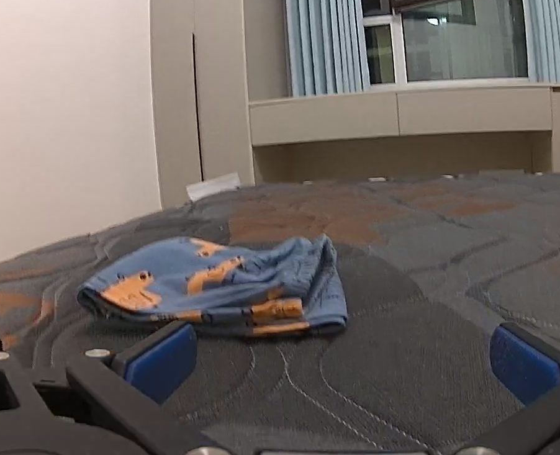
(1) What's the 3D distance the surface at (362,115) to the surface at (415,125) (cm)?
Solution: 24 cm
(2) In this image, is the surface at (268,401) over 16 cm away from the camera? Return a boolean.
Solution: True
(3) Find the depth of the pants seen at (221,288). Use cm.
Solution: 41 cm
